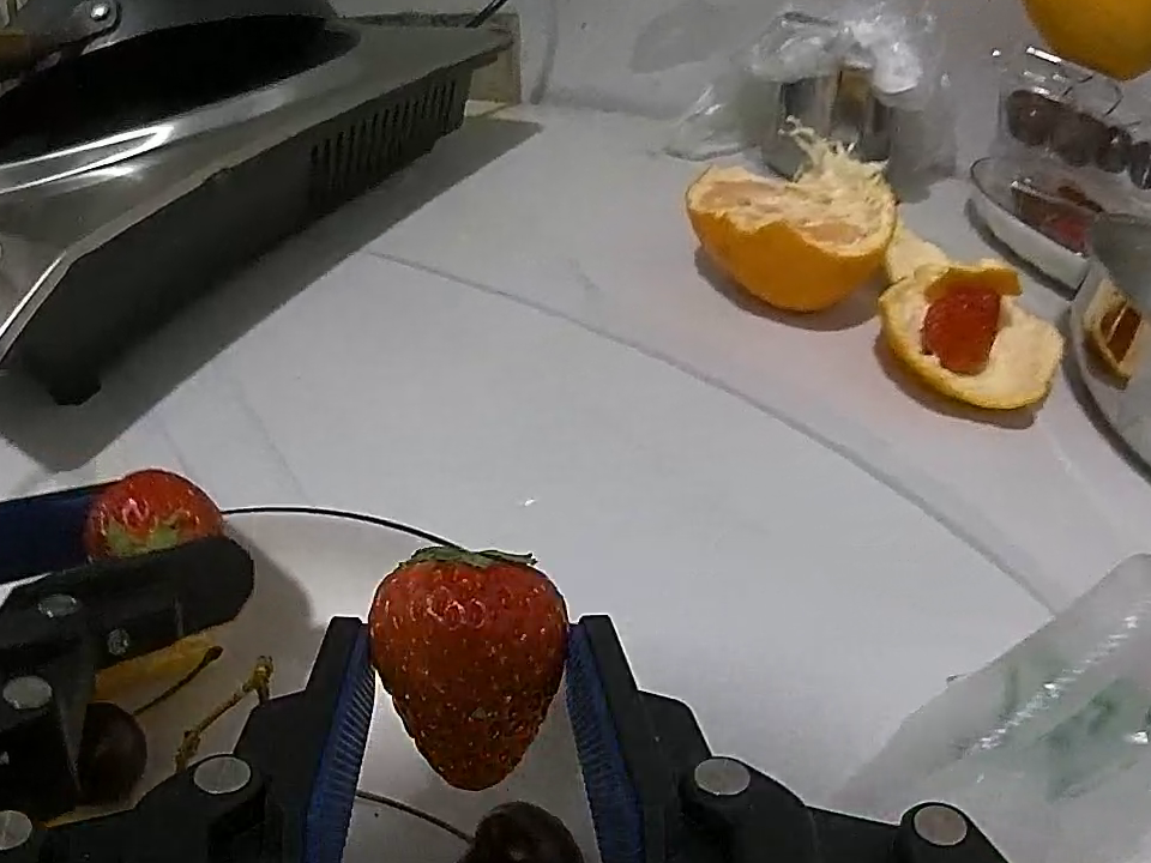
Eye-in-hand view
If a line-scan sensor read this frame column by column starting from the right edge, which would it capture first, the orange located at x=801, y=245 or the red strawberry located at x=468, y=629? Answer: the orange
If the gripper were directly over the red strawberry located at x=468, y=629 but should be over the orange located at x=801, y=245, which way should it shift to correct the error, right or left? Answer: right
